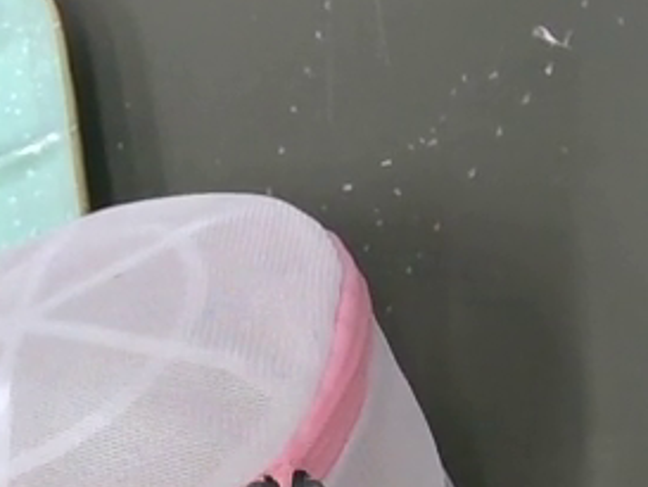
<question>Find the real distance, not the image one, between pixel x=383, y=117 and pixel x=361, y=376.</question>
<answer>Roughly 16.3 cm.</answer>
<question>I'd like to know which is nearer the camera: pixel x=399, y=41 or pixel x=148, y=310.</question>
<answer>Pixel x=148, y=310.</answer>
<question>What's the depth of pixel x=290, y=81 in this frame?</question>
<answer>Roughly 35.0 cm.</answer>
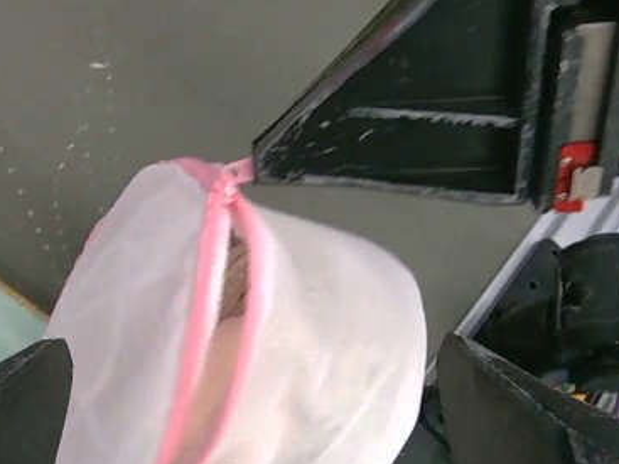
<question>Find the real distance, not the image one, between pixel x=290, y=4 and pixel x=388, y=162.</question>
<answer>Roughly 37.3 cm.</answer>
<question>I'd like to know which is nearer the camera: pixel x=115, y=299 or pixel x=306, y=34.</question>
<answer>Pixel x=115, y=299.</answer>
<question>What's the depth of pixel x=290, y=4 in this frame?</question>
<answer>Roughly 53.7 cm.</answer>
